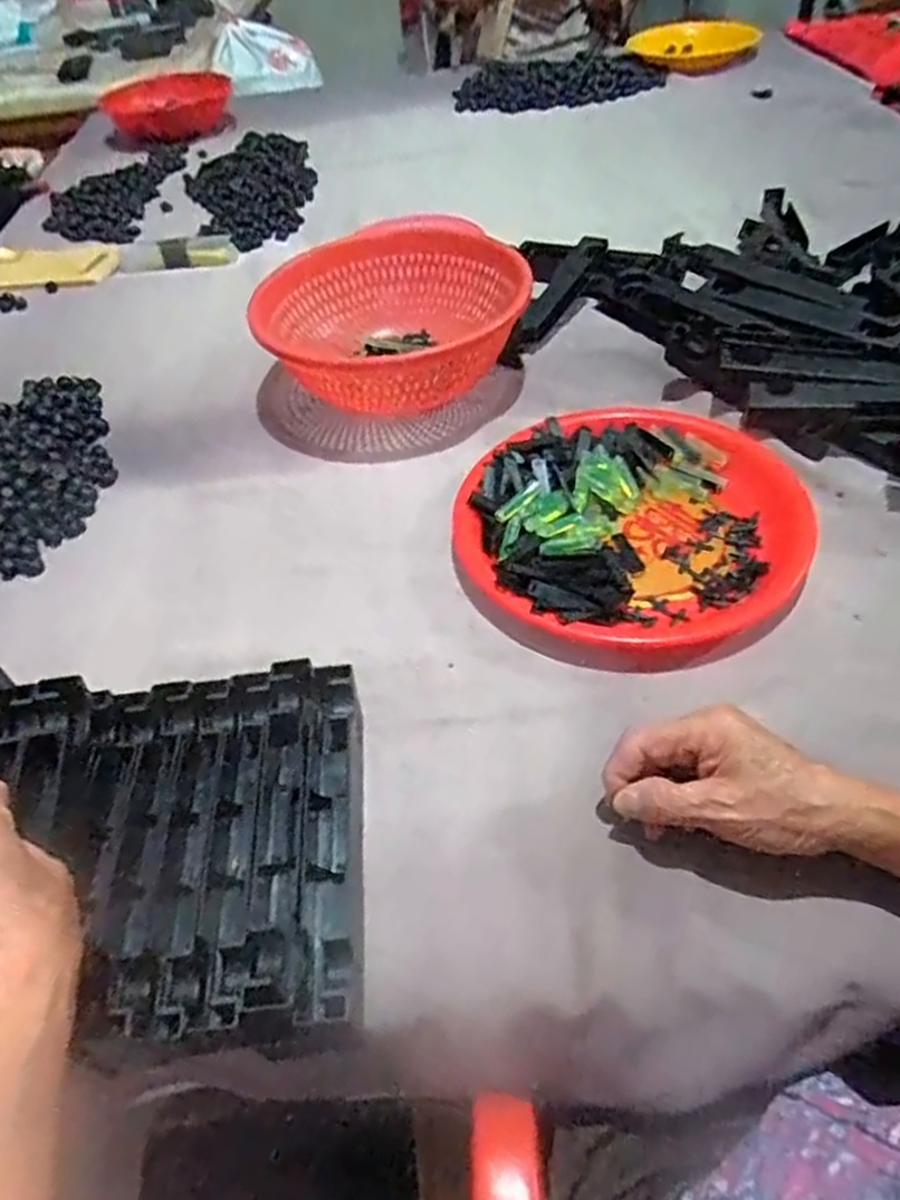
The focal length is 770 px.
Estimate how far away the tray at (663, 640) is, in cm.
59.2
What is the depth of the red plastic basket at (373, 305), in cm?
75.0
